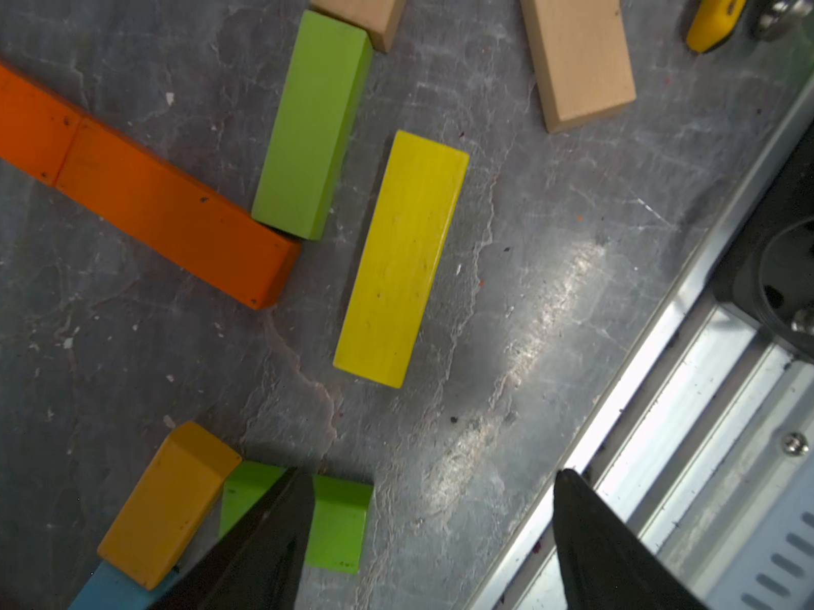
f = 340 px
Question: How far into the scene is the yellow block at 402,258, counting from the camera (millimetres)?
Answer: about 129 millimetres

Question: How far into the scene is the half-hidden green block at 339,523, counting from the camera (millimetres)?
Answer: about 138 millimetres

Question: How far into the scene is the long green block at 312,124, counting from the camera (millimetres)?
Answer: about 127 millimetres

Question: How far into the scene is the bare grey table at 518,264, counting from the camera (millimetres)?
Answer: about 142 millimetres

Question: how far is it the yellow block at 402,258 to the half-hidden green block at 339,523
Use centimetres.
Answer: about 10.4 centimetres

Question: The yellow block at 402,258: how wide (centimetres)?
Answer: about 2.9 centimetres

